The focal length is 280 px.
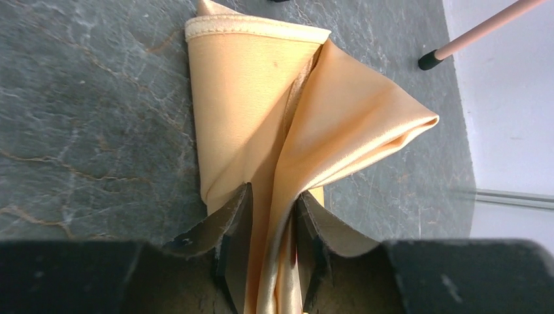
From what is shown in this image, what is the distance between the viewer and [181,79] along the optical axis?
0.131 m

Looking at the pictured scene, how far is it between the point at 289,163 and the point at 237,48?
58 millimetres

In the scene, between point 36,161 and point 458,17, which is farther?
point 458,17

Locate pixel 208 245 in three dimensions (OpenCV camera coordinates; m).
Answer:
(-0.017, 0.022, 0.072)

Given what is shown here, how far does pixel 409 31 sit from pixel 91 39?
1.136 feet

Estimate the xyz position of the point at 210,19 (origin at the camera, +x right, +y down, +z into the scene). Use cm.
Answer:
(-2.8, -5.9, 11.9)

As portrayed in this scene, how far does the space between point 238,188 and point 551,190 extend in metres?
0.845

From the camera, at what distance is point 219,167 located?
0.133m

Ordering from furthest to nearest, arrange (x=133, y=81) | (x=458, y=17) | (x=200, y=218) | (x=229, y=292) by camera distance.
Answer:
(x=458, y=17), (x=200, y=218), (x=133, y=81), (x=229, y=292)

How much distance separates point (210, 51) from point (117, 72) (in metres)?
0.039

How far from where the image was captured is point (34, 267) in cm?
3.2

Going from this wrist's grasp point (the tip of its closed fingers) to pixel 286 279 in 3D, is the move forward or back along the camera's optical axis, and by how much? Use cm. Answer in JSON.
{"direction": "back", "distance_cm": 2.0}

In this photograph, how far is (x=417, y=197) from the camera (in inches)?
15.11

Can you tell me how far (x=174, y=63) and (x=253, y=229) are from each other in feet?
0.284

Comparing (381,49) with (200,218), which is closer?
(200,218)

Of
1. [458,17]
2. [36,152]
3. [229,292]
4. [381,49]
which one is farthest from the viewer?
[458,17]

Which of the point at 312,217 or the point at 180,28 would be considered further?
the point at 180,28

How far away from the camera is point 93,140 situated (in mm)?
106

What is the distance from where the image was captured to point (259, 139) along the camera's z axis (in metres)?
0.138

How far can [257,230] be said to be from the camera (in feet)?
0.457

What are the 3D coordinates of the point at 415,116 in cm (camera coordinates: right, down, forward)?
(6.3, -1.8, 12.6)

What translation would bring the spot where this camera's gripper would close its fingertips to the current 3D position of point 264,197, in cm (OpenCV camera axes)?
(-0.4, 0.3, -0.6)

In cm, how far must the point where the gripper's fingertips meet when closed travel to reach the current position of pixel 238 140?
3.4

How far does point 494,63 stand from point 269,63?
54.5cm

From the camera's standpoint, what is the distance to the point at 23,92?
0.091 m

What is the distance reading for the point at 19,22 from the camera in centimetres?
9.0

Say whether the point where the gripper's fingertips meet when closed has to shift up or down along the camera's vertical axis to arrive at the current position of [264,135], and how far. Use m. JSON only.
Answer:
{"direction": "up", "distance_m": 0.028}
